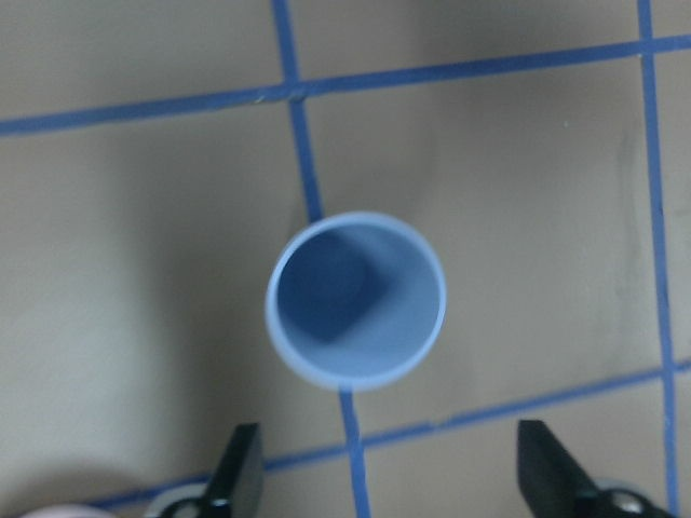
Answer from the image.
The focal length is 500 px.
Q: Need the closer of pixel (319, 106) and pixel (640, 274) to the camera.
A: Pixel (319, 106)
Q: Give me the depth of pixel (634, 210). Give it in centimetres.
A: 32.0 centimetres
Q: What's the 3D distance pixel (533, 182) to pixel (63, 363), in centimetres?
A: 29.1 centimetres
